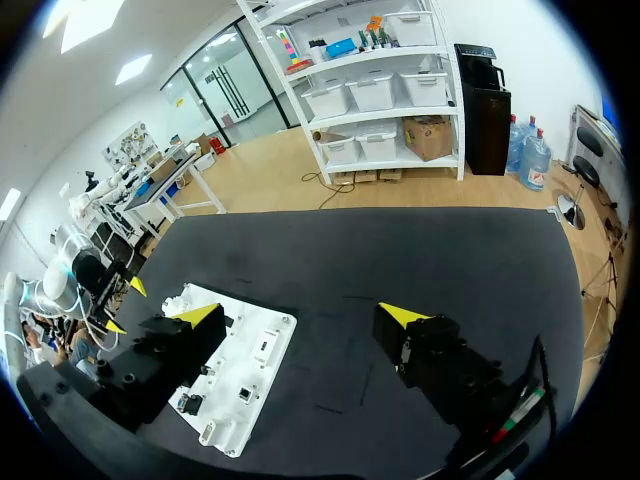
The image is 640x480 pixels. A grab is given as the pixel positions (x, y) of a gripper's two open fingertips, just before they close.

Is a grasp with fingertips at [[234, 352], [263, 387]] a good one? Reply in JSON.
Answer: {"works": false, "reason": "misses"}

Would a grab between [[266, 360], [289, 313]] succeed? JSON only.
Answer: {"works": false, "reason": "finger_hits_object"}

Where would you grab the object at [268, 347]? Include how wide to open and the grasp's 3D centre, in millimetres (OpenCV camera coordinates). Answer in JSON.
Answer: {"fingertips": [[263, 371], [276, 327]], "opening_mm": 69, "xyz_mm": [-54, 160, 260]}

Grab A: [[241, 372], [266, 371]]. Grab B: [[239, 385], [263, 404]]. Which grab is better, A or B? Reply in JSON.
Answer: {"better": "B", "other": "misses"}

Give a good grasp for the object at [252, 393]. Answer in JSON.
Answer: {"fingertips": [[250, 410], [251, 380]]}

